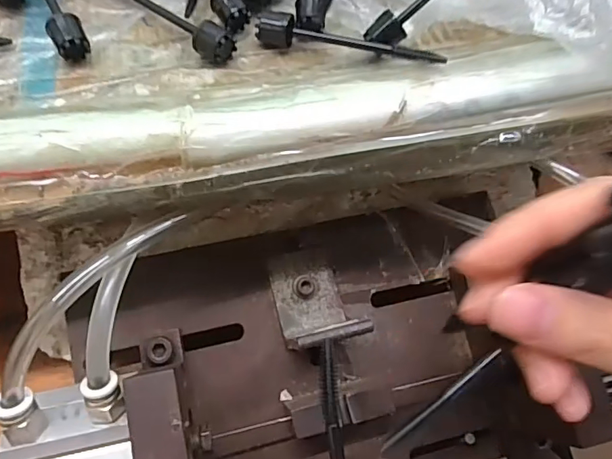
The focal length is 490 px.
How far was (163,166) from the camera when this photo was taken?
7.51 inches

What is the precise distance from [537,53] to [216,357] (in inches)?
8.41

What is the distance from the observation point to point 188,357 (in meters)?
0.253

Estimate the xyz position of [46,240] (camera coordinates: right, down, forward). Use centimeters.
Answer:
(-14.5, 0.6, 26.5)

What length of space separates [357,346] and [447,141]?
0.396ft

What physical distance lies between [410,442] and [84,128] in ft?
0.728

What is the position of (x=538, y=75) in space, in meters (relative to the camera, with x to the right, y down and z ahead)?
(0.102, -0.068, 0.222)

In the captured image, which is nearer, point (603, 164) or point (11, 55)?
point (11, 55)

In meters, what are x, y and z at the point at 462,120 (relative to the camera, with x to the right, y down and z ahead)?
(0.066, -0.046, 0.213)

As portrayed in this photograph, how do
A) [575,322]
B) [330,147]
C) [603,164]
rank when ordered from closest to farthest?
[575,322]
[330,147]
[603,164]

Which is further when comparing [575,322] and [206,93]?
[206,93]

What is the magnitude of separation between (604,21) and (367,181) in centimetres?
10.5

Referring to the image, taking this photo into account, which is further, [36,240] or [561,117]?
[36,240]

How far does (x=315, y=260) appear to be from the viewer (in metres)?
0.271

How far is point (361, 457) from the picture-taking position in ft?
0.842

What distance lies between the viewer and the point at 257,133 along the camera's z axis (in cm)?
19.3

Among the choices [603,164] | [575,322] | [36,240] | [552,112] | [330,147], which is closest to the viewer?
[575,322]

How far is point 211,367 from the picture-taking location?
253 mm

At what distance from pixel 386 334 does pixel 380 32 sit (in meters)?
0.155

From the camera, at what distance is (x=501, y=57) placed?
226 mm

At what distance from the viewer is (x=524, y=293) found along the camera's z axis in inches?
5.46

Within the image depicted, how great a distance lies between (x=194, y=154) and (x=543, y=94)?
0.156m

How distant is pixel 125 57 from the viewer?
0.746 ft
